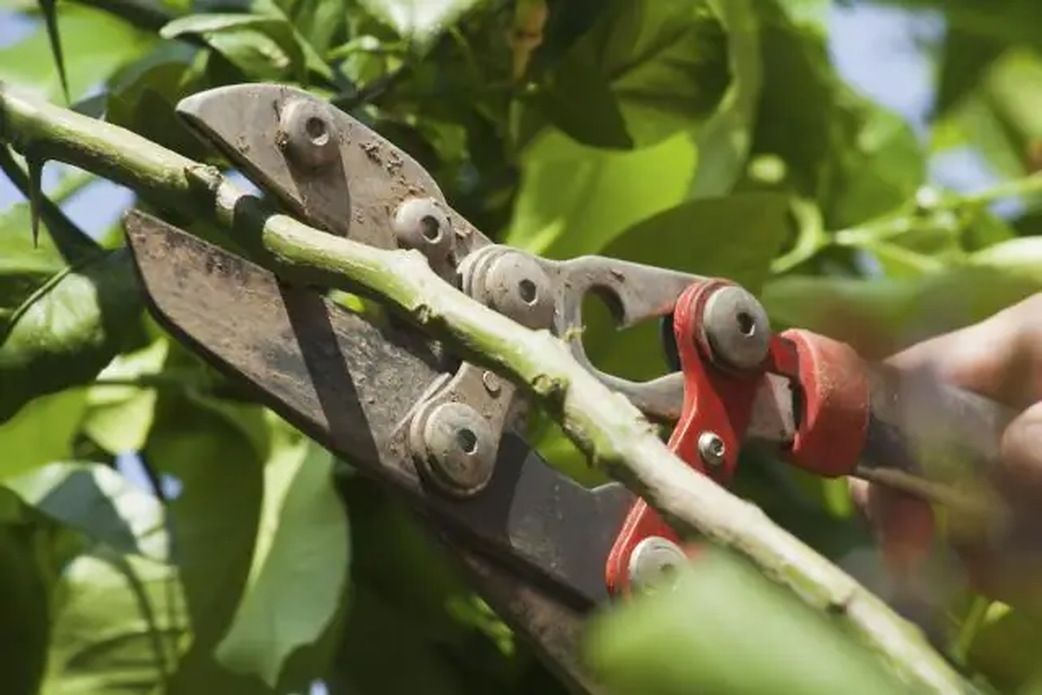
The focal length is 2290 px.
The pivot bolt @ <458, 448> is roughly 1.6 centimeters across.
